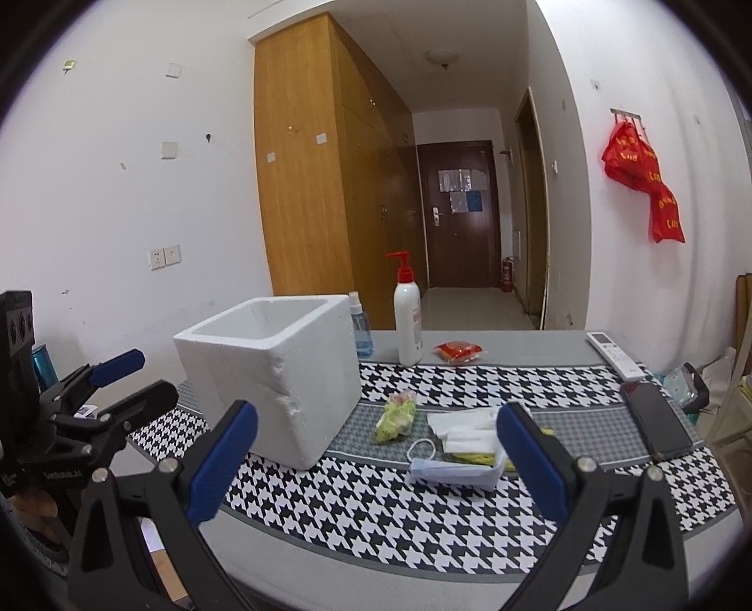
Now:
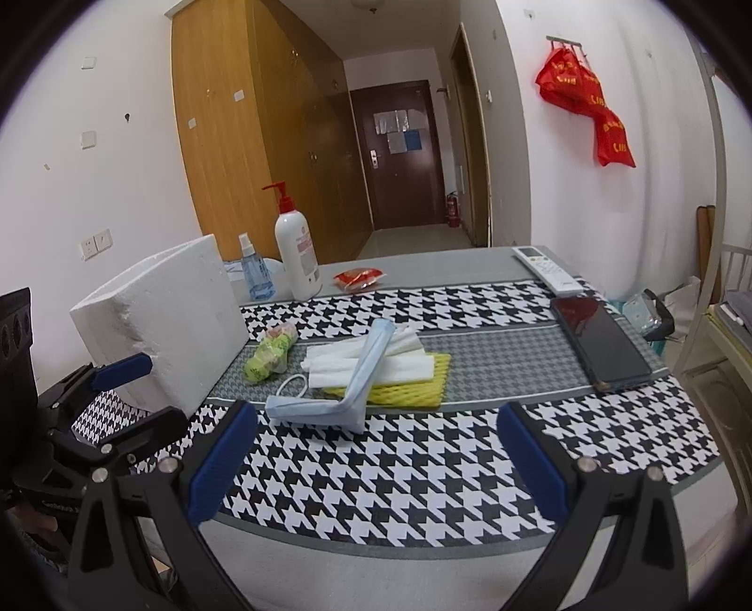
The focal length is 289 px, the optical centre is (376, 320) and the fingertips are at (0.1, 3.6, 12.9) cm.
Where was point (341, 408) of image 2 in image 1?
[492, 472]
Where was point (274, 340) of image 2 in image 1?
[402, 405]
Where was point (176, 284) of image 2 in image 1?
[320, 342]
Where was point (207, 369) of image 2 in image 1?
[331, 424]
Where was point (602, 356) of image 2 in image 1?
[657, 432]
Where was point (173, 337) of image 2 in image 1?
[312, 393]
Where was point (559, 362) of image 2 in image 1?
[628, 437]
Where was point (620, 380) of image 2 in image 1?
[670, 451]
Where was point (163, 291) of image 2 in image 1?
[311, 348]
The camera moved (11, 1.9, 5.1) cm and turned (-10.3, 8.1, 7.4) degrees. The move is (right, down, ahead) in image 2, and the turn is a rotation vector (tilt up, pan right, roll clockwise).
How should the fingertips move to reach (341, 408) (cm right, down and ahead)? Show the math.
In image 1: (492, 472)
Lens distortion: too large to triangulate
Depth by eye ≈ 19.8 cm
Right of the camera ≈ -2.5 cm
Down from the camera ≈ 6.3 cm
From the fingertips = (right, down, depth) - fingertips = (-2.5, 6.3, 19.8) - (0.1, 3.6, 12.9) = (-2.6, 2.7, 6.9) cm
Between the fingers? no
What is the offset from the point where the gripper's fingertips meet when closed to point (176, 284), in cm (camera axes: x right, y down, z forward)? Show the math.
In image 1: (320, 342)
Lens distortion: too large to triangulate
Depth by eye ≈ 25.6 cm
Right of the camera ≈ -21.6 cm
Down from the camera ≈ -3.9 cm
From the fingertips = (right, down, depth) - fingertips = (-21.6, -3.9, 25.6) - (0.1, 3.6, 12.9) = (-21.7, -7.5, 12.7) cm
Between the fingers? no
